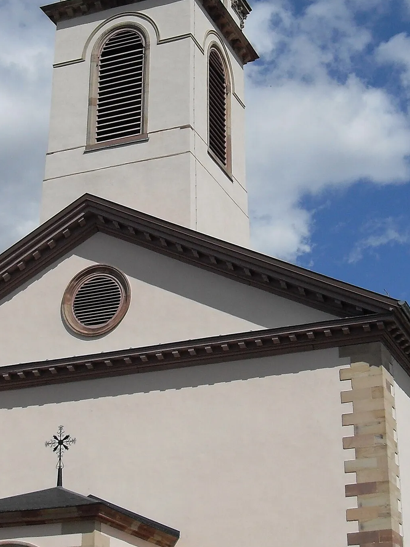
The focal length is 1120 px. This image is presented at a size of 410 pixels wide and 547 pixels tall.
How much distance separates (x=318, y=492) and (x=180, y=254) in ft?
17.7

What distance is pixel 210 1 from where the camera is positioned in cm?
2821

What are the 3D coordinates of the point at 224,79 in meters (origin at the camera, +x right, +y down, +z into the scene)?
(0.49, -5.03, 29.04)

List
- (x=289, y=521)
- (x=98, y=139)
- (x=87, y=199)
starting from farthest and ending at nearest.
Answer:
(x=98, y=139)
(x=87, y=199)
(x=289, y=521)

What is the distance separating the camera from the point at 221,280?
21.1 m

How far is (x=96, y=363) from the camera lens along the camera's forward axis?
21.3 meters

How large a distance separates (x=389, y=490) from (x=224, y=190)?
1079cm

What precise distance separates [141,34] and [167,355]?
1012 cm

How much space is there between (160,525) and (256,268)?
483 cm

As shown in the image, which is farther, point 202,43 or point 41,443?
point 202,43

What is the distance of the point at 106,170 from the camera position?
2624 centimetres

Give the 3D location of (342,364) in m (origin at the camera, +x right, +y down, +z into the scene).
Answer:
(2.39, 1.57, 19.47)

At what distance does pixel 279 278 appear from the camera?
20.2m

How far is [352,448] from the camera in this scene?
18.9 metres

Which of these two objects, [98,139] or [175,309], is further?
[98,139]

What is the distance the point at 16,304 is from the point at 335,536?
833 cm

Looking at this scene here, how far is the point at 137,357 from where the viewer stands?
21.0 metres

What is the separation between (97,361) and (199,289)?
2344 mm

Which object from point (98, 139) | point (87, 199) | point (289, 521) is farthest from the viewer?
point (98, 139)

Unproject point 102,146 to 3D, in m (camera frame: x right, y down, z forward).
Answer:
(-2.44, -3.01, 26.59)

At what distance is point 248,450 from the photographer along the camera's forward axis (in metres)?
19.6

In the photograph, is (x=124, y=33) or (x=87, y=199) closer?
(x=87, y=199)

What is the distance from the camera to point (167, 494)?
65.6ft
